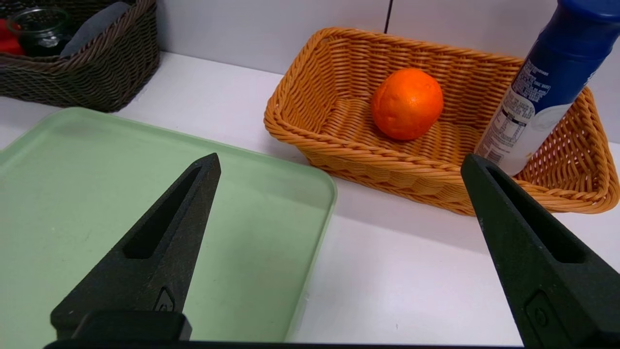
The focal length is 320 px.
Depth order question: does the spot at pixel (587, 320) come after the spot at pixel (353, 127) going away from the camera? Answer yes or no. Answer: No.
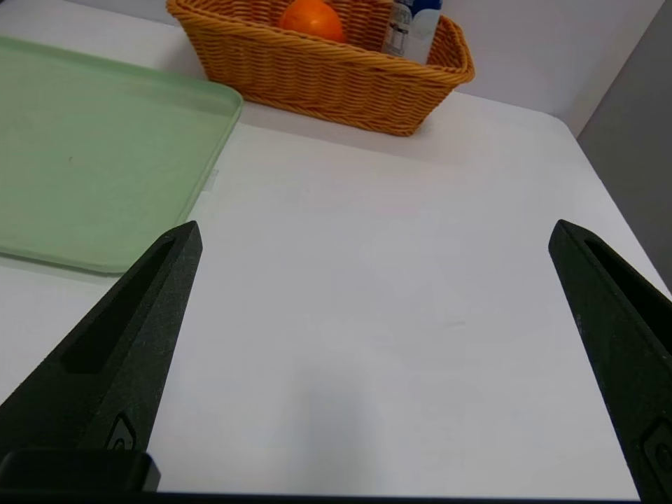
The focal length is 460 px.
Depth order question: does the spot at pixel (254, 386) come after the spot at pixel (405, 192) going away from the camera? Answer yes or no. Answer: No.
